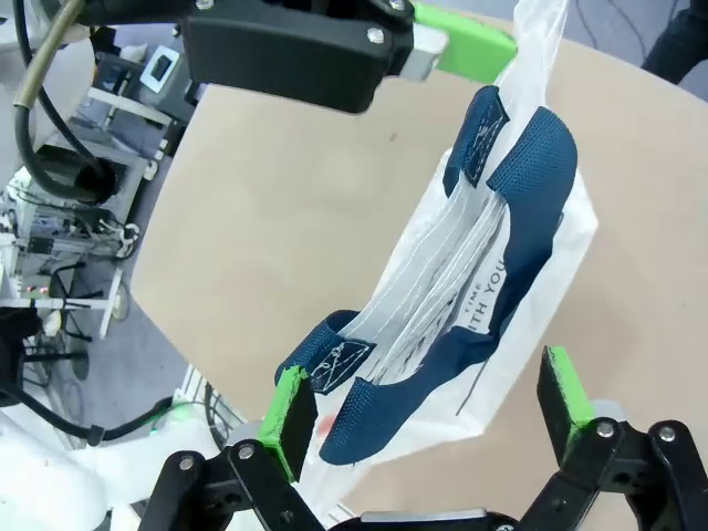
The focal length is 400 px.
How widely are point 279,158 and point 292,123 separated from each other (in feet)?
0.161

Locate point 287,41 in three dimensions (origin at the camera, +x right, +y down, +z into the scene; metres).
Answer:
(-0.018, -0.063, 0.096)

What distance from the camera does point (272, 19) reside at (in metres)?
0.093

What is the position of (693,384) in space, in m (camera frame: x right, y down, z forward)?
(0.376, 0.123, 0.318)

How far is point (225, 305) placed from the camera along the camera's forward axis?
1.610ft

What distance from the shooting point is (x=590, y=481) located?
65 millimetres

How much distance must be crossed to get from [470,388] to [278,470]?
0.348 metres

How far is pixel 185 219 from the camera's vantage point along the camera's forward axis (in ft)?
1.720

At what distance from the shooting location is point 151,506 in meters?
0.072

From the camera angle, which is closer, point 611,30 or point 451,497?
point 451,497

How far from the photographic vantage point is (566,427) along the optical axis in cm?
9.1

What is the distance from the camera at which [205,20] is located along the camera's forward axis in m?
0.088

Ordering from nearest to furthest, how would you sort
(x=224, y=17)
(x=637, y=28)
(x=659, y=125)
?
(x=224, y=17) < (x=659, y=125) < (x=637, y=28)

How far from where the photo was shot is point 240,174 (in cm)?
49.8

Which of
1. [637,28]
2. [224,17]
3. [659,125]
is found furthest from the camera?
[637,28]

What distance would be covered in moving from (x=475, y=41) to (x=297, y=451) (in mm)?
145

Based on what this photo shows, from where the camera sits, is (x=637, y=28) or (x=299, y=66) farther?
(x=637, y=28)

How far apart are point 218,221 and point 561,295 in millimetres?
421

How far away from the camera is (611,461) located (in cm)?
7.0

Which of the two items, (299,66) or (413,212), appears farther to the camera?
(413,212)

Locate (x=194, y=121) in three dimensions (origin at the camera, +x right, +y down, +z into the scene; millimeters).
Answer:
(-238, -226, 534)

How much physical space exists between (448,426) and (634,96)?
1.415 ft

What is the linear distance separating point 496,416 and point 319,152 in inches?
14.16
